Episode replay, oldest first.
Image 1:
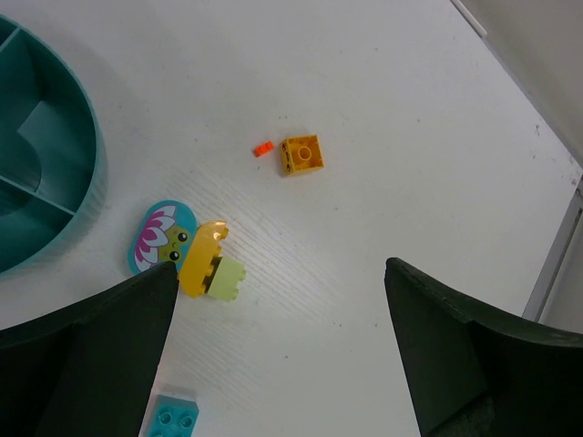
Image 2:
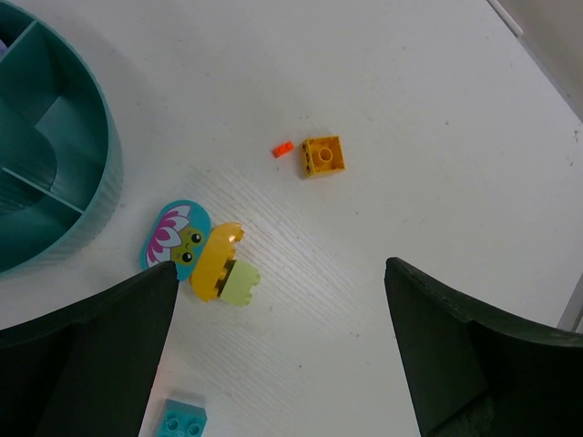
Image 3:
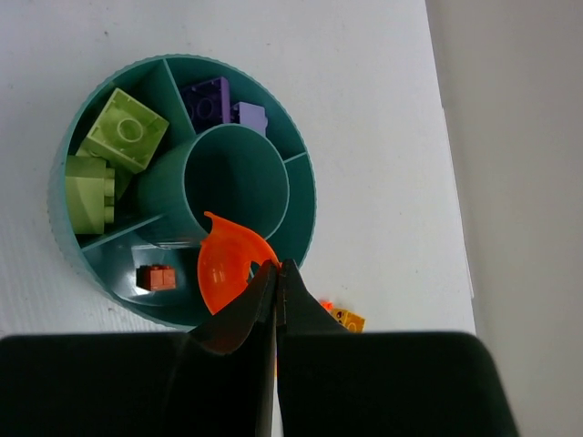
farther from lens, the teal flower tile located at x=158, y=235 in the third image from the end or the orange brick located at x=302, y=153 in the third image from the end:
orange brick
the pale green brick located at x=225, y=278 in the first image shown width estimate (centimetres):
2.1
